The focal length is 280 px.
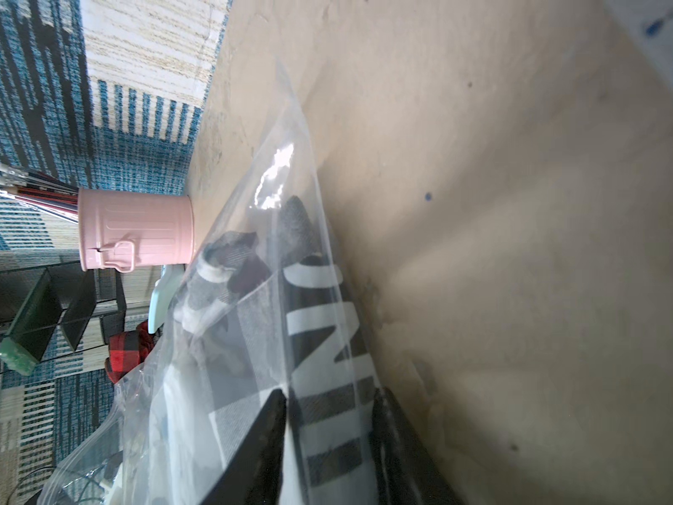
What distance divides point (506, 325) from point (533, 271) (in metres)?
0.01

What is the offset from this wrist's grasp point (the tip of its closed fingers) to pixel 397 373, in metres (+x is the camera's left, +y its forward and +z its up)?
(-0.024, 0.008, 0.009)

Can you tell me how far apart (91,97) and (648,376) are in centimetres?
45.1

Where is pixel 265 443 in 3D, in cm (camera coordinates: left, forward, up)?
(1.8, 7.1, -4.5)

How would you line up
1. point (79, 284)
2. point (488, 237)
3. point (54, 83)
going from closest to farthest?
point (488, 237) < point (54, 83) < point (79, 284)

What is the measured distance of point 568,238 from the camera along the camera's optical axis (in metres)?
0.07

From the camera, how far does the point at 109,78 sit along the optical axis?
0.950 ft

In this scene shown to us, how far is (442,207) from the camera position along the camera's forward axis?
0.289 ft

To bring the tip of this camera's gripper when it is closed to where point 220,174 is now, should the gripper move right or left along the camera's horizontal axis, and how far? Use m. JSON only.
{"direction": "left", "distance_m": 0.110}

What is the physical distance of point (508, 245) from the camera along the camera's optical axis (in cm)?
7.4

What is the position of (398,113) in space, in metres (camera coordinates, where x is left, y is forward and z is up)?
(-0.022, 0.100, 0.046)

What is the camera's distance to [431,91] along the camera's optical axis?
90 millimetres

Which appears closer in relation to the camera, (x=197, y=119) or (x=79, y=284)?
(x=197, y=119)

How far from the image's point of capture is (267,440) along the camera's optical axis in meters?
0.07

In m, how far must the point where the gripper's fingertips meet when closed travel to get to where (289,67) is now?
0.16

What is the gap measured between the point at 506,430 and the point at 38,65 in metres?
0.44

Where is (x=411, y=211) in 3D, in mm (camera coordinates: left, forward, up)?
(-25, 97, 13)

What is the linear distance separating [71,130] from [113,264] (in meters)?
0.16

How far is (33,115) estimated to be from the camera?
0.31m

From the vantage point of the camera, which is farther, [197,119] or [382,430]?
[197,119]

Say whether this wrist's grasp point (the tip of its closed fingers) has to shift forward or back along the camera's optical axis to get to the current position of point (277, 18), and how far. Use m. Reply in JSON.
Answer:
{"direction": "forward", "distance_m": 0.074}

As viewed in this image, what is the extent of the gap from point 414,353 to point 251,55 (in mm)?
213

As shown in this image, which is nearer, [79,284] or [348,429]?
[348,429]

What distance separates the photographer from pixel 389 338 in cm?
10.7

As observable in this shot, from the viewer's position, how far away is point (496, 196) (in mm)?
76

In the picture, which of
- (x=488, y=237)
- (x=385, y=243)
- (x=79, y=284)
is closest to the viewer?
(x=488, y=237)

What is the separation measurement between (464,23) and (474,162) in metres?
0.04
